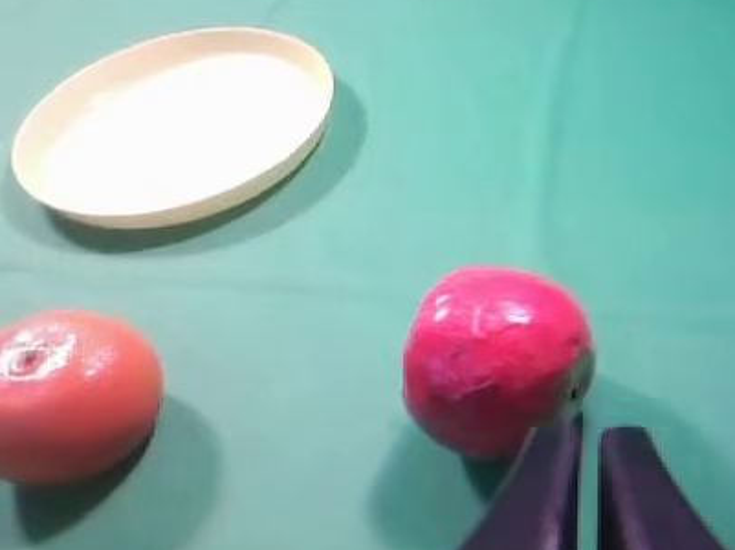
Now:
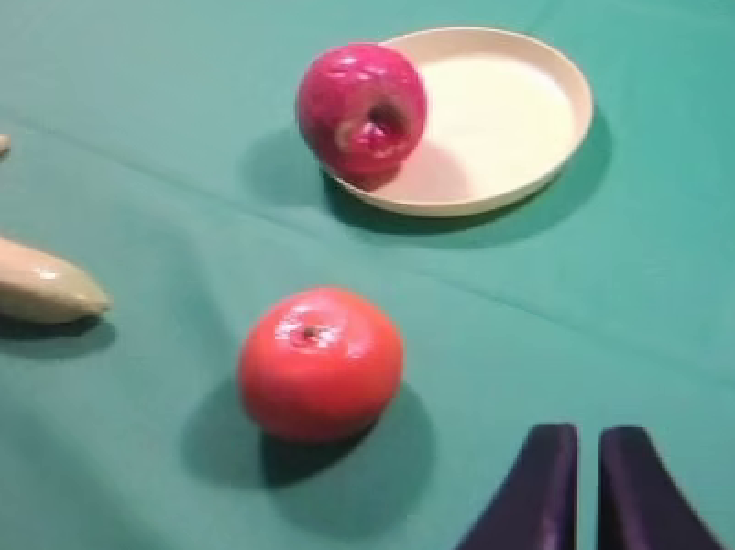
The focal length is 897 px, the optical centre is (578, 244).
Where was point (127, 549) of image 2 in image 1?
out of view
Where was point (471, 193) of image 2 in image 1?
[214, 189]
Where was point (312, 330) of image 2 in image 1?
[33, 355]
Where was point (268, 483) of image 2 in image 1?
[30, 538]
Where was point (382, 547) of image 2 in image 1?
out of view
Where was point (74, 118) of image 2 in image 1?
out of view
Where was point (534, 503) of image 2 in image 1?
on the gripper
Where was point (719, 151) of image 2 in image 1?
[475, 96]
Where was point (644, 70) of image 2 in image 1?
[385, 39]
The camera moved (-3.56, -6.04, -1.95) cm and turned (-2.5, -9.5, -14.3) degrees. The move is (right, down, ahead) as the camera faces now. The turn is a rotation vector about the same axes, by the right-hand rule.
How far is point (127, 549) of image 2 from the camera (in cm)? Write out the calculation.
In image 1: out of view, so can't triangulate
Depth ~ 41.4 cm
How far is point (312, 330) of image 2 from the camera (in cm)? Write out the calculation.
In image 1: (33, 355)
Lens distortion: small
Corrected for the turn = (33, 355) rotated by (2.5, 9.5, 14.3) degrees = (214, 199)
Shift in y = 199 - 330 = -131 px
Pixels from centre = 199 - 244 = -45 px
Depth = (focal length * move down - pixels from centre * move ahead) / shift = (897 * (-6.04) - (-45) * (-1.95)) / (-131) = (-5417.88 - 87.75) / (-131) = -5505.63 / (-131) = 42.0 cm
